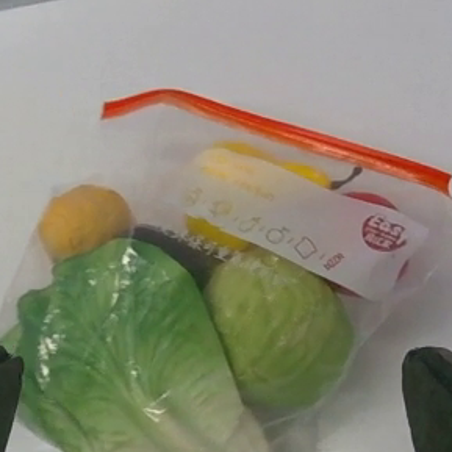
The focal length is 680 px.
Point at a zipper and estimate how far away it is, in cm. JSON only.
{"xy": [282, 133], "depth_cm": 41.0}
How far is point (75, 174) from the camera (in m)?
0.53
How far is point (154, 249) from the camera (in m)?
0.36
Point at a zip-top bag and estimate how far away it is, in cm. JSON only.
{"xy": [251, 366], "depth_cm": 35.2}
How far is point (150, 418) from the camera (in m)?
0.35
